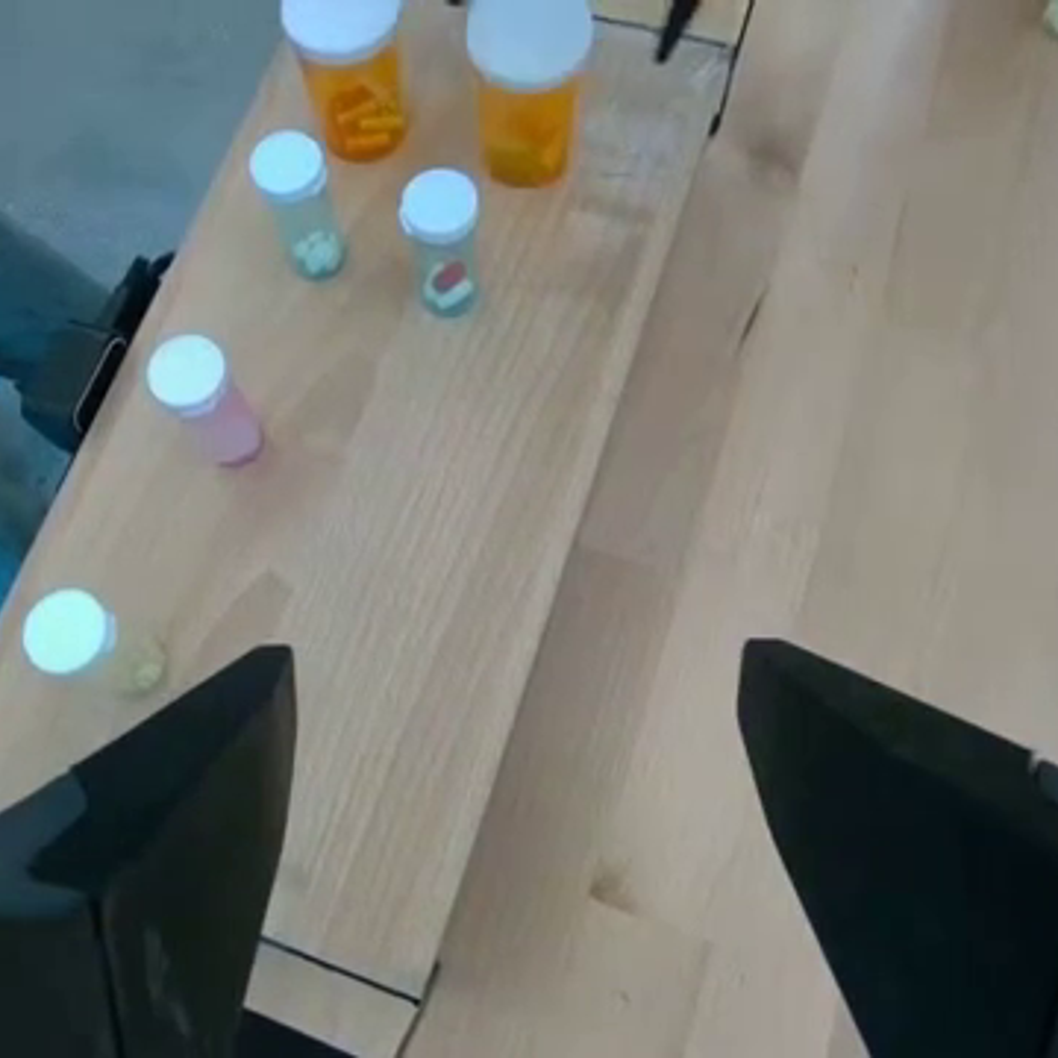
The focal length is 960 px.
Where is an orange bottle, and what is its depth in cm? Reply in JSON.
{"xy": [357, 74], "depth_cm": 36.4}
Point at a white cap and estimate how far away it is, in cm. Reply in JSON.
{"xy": [69, 621], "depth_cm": 29.3}
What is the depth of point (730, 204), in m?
0.445
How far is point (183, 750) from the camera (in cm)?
7.6
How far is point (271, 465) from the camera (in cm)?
37.2
